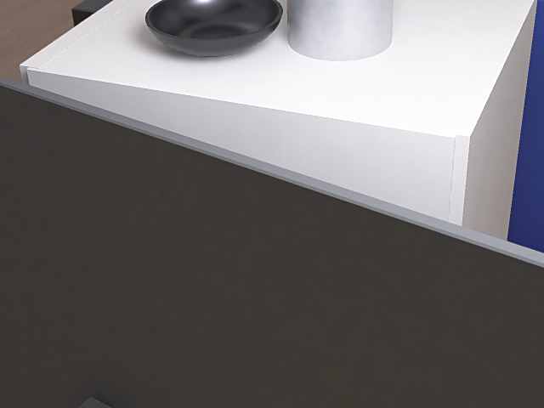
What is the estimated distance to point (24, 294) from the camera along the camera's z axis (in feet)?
1.910

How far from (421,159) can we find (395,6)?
0.210 metres

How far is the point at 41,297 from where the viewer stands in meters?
0.571

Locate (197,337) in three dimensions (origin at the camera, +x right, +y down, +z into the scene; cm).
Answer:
(-4.0, 7.1, 49.4)

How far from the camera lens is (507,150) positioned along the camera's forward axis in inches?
30.12

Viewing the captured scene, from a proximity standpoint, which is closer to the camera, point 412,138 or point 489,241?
point 489,241

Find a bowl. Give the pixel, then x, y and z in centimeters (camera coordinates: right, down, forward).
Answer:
(213, 25), at (-4.5, -13.9, 72.0)

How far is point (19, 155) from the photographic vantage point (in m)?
0.510

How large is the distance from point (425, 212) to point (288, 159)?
0.098 metres

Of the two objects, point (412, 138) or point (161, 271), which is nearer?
point (161, 271)

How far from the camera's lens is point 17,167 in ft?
1.697

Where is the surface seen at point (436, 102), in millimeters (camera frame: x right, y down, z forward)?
(108, -66, 607)

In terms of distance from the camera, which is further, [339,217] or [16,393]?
[16,393]

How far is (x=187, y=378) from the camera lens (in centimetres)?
51.9

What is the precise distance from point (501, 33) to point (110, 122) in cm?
36.1

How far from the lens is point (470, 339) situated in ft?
1.249

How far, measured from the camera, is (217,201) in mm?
432

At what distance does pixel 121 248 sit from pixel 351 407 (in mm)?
148
